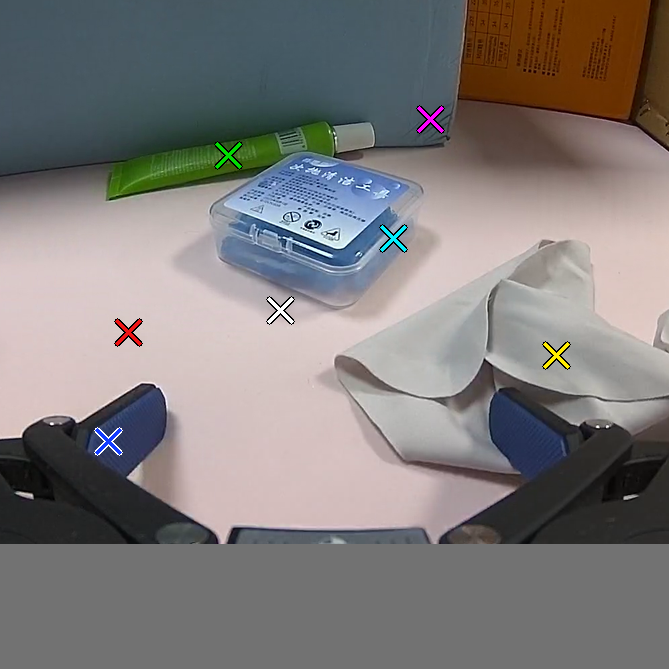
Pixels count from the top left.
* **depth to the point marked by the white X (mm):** 190
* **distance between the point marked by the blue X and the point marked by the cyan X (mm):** 144
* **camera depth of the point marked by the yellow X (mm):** 142
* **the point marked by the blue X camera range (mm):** 97
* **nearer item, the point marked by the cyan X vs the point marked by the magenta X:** point marked by the cyan X
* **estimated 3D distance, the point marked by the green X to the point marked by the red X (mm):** 130
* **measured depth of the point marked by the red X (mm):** 177
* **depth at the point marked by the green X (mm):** 271
